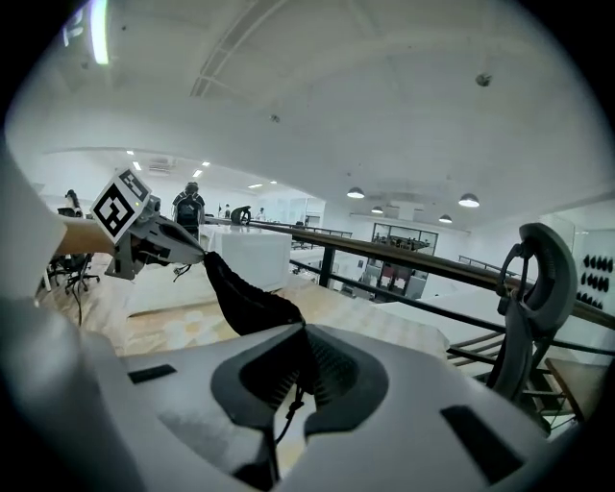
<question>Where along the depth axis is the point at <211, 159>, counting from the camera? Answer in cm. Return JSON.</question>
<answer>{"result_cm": 221}</answer>
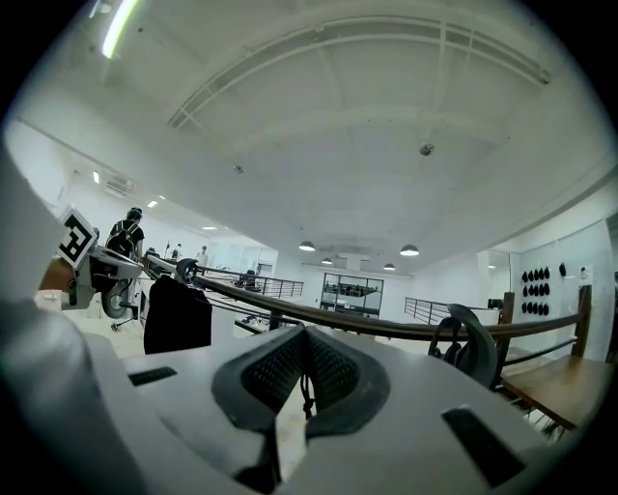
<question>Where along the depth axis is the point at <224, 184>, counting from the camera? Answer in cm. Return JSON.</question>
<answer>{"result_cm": 277}</answer>
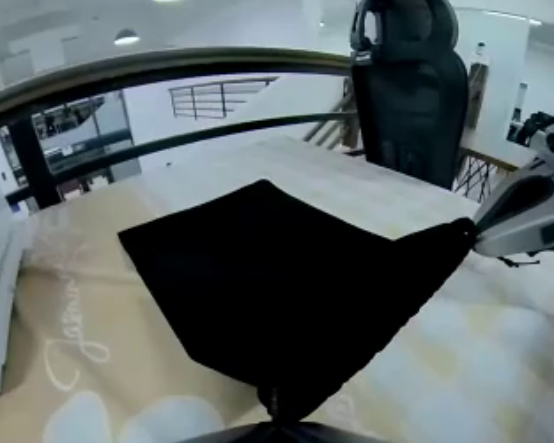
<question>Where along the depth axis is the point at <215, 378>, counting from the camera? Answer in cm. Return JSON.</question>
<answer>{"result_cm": 16}</answer>
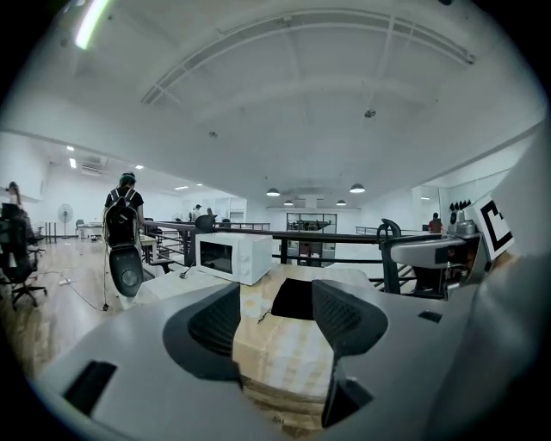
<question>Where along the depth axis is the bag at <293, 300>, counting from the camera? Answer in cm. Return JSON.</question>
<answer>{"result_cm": 52}</answer>
